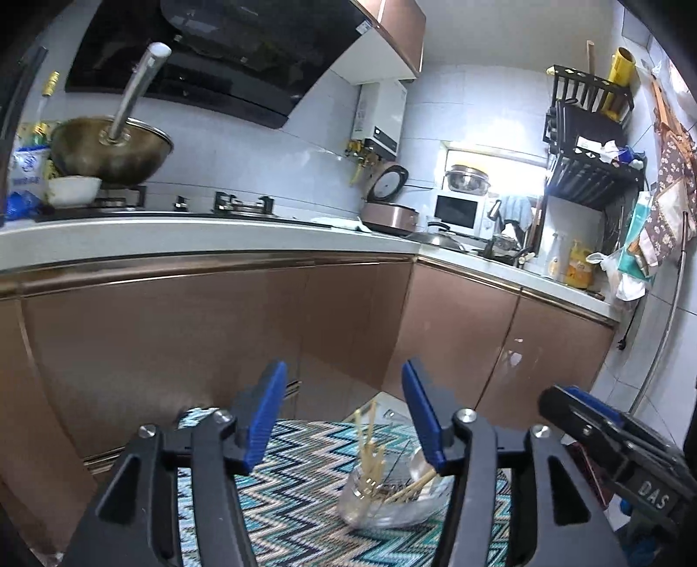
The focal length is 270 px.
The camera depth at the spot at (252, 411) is 3.4 in.
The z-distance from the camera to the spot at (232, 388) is 19.3 in.
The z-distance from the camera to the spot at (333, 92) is 44.0 in.
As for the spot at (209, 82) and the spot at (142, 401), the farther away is the spot at (209, 82).
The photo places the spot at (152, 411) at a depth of 13.5 in.
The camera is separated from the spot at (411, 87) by 56.9 in.
